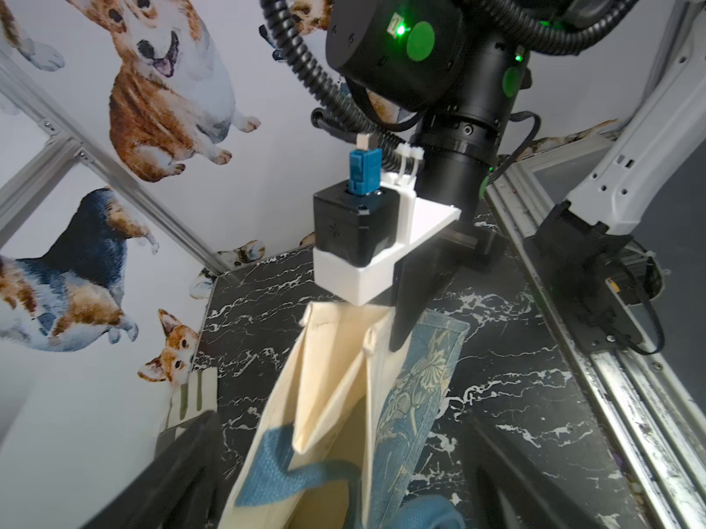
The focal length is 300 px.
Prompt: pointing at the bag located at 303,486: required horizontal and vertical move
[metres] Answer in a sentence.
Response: The horizontal and vertical correction to target the bag located at 303,486 is 0.019m to the left and 0.063m down.

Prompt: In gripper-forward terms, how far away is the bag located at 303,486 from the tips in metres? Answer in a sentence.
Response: Along the tool axis, the bag located at 303,486 sits beyond the tool tip by 0.016m.

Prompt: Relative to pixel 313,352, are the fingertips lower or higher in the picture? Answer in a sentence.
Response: The fingertips are lower in the picture.

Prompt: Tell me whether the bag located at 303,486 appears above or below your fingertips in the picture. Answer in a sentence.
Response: The bag located at 303,486 appears below the fingertips in the picture.

